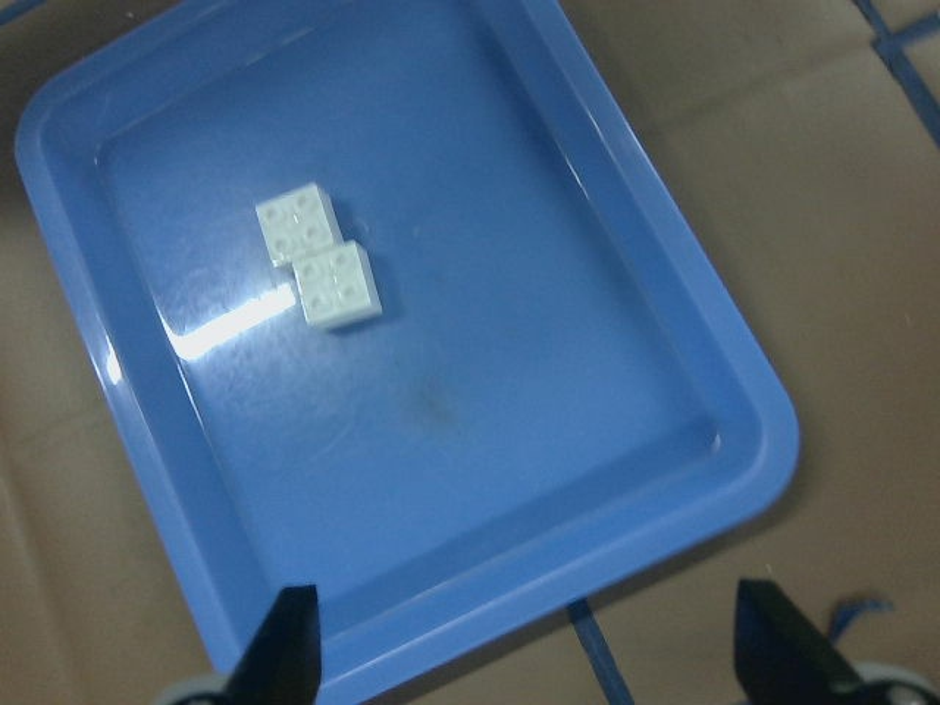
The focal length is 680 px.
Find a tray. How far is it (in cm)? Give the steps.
Pixel: (560, 410)
Endpoints: (117, 424), (653, 173)
Apparent size = sqrt((653 - 117)^2 + (424 - 173)^2) = 592 px
Real size ≈ 26.3 cm
Depth = focal length * real size / apparent size = 680 * 26.3 / 592 = 30.2 cm
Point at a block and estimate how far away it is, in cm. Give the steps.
Pixel: (334, 278)
Endpoints: (326, 252), (346, 324)
Apparent size = sqrt((346 - 326)^2 + (324 - 252)^2) = 75 px
Real size ≈ 3.5 cm
Depth = focal length * real size / apparent size = 680 * 3.5 / 75 = 31.7 cm
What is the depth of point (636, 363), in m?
0.309
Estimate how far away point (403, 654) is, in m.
0.283
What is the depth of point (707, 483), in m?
0.280
